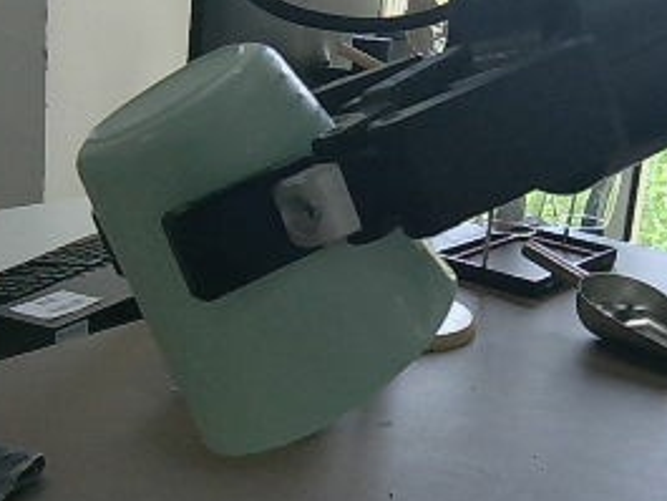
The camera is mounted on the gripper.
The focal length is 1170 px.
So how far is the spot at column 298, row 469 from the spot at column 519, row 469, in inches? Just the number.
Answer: 5.9
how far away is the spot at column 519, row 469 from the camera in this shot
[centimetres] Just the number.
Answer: 78.2
